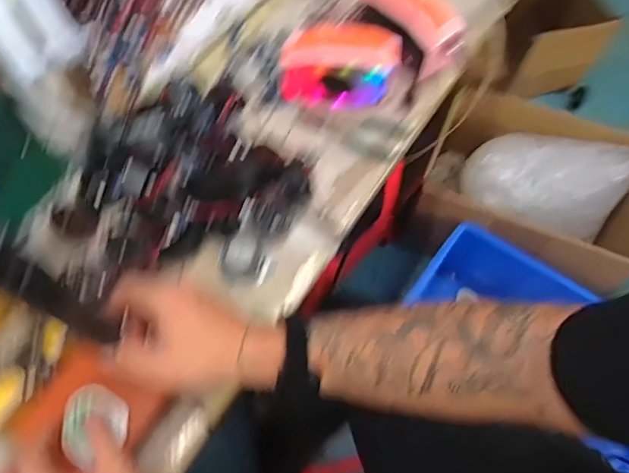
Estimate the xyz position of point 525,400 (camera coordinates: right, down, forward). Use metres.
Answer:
(0.149, 0.117, 0.355)

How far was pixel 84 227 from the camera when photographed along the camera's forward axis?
0.55 meters

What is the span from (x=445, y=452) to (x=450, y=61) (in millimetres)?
488

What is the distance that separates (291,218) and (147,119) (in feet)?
0.69

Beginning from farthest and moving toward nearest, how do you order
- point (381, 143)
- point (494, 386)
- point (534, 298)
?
point (534, 298), point (381, 143), point (494, 386)

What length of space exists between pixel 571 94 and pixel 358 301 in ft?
3.20

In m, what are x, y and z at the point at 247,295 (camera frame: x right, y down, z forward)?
(-0.080, 0.069, 0.549)

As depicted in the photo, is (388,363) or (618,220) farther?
(618,220)

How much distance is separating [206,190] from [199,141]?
0.06m

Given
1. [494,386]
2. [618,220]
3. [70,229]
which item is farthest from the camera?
[618,220]

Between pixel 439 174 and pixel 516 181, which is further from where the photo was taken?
pixel 439 174

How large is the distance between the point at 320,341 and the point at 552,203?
3.309 ft

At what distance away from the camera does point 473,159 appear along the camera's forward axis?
1302 mm

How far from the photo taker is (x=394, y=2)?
62.5cm

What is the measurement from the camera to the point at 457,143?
55.92 inches

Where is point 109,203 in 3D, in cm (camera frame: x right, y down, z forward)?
(-25.2, -4.1, 55.7)

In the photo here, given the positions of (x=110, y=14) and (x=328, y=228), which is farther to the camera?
(x=110, y=14)

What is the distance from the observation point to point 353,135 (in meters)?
0.63

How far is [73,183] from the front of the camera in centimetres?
56.5

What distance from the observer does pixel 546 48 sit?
1.47 metres

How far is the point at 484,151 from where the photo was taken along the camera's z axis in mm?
1273

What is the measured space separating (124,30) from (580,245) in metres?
0.98

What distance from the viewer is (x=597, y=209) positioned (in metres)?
1.18
